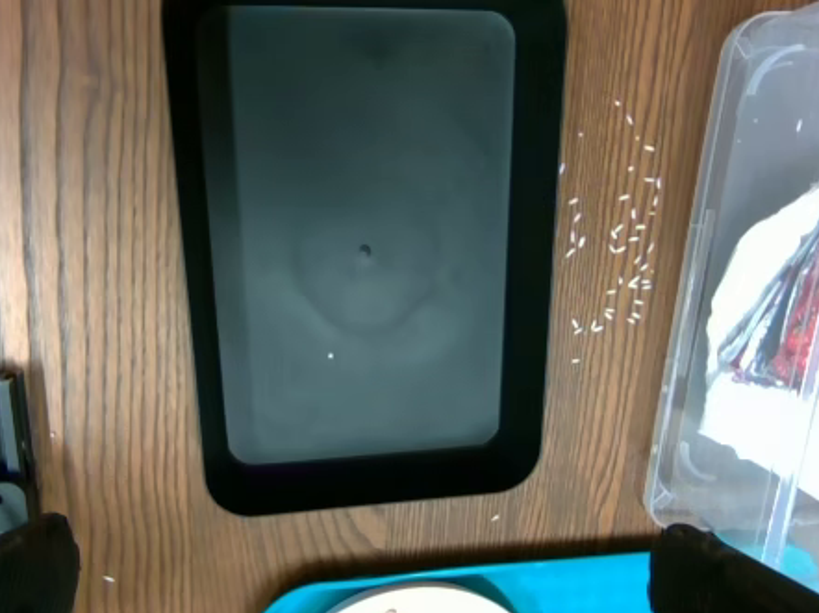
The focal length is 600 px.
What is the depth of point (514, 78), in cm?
32.3
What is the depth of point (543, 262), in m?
0.353
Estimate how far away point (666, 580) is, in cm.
9.2
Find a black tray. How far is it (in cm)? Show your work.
Location: (367, 112)
Opposite edges: (186, 257), (551, 257)
Span in the image = 551 - 186 = 365 px
Real span ≈ 20.6 cm
Depth = focal length · real span / span in the image = 600 · 20.6 / 365 = 33.9 cm
